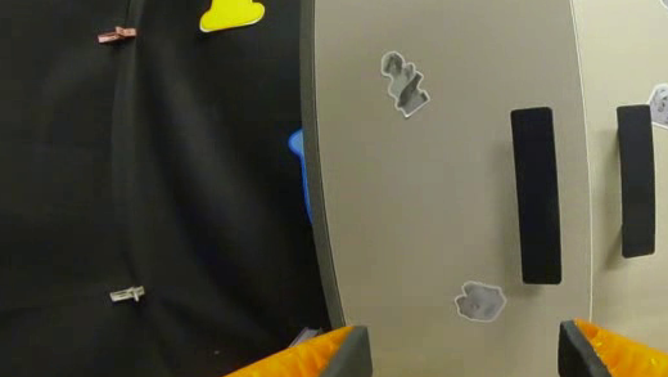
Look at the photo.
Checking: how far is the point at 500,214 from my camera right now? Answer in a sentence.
The point at 500,214 appears at a camera distance of 299 millimeters.
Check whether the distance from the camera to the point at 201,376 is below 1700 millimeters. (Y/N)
Y
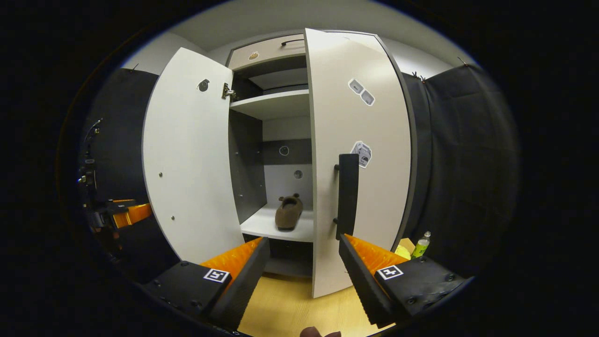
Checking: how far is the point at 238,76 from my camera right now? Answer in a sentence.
The point at 238,76 appears at a camera distance of 383 millimeters.
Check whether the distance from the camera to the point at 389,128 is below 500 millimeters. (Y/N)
Y
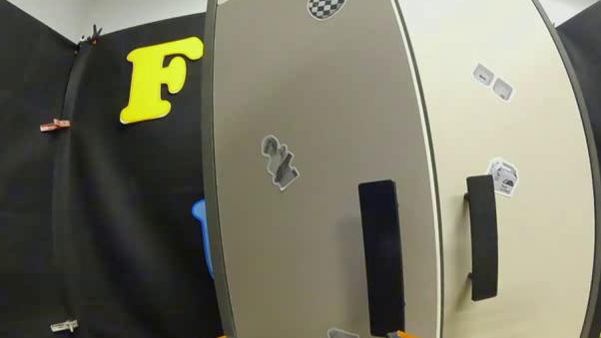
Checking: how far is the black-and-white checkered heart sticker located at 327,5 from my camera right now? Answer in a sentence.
The black-and-white checkered heart sticker located at 327,5 appears at a camera distance of 332 millimeters.
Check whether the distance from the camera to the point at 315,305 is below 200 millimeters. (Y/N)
N
